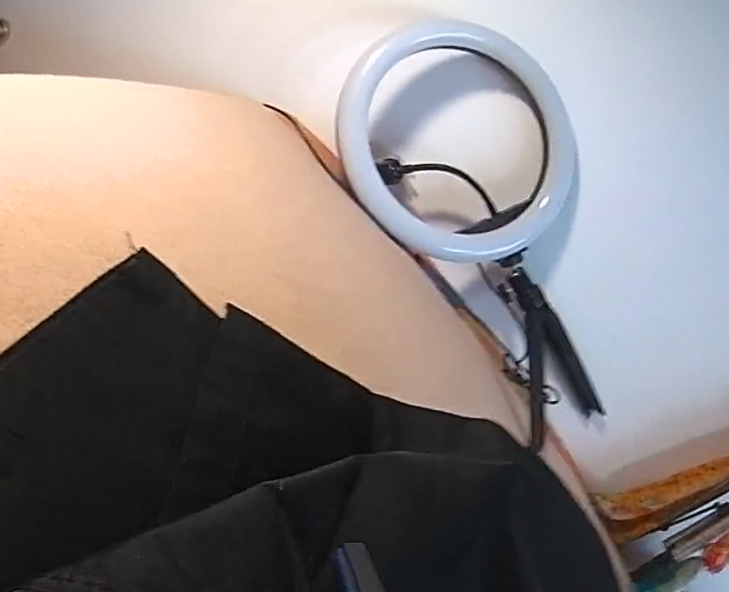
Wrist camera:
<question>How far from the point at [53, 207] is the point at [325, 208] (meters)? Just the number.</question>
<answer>0.272</answer>
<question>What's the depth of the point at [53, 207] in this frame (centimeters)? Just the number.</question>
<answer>18.9</answer>
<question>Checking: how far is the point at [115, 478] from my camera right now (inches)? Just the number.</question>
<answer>5.3</answer>
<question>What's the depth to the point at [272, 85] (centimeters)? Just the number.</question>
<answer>63.3</answer>
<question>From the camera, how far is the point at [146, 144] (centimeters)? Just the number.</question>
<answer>28.4</answer>
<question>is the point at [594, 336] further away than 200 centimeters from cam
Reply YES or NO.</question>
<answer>NO.</answer>
